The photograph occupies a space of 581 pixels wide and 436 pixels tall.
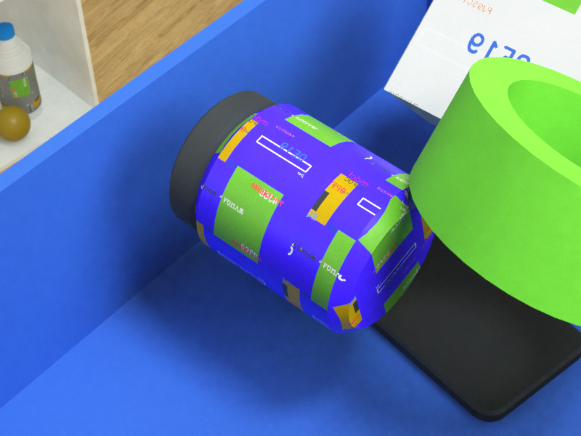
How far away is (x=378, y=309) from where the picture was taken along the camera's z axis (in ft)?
1.67

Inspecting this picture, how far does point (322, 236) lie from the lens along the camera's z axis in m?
0.47

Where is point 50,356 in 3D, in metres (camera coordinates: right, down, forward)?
(-0.112, 0.064, 0.576)

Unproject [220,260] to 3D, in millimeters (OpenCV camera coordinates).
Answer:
(-35, 21, 623)

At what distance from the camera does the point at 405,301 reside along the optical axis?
0.59m

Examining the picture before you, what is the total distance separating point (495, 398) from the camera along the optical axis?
552mm

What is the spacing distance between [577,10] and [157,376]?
9.84 inches

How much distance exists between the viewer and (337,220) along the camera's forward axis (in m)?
0.47

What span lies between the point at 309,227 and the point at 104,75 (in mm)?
1673

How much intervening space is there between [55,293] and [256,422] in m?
0.11

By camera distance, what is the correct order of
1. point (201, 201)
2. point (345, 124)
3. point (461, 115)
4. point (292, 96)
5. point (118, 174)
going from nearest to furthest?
point (461, 115)
point (201, 201)
point (118, 174)
point (292, 96)
point (345, 124)

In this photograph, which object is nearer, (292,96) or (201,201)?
(201,201)

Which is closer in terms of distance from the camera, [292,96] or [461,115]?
[461,115]

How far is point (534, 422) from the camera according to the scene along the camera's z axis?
0.55 meters

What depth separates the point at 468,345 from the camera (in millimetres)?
573

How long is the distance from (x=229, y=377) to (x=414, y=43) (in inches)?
6.91

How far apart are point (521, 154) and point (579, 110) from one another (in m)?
0.09

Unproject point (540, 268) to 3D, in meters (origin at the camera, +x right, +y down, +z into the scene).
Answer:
(0.087, 0.017, 0.430)

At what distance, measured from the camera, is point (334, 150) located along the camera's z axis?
492 millimetres

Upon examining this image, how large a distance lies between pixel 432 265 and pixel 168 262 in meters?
0.13

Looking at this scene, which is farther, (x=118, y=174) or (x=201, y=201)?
(x=118, y=174)

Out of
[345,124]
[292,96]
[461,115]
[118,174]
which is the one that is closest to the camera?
[461,115]

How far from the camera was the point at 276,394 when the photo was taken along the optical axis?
0.57m
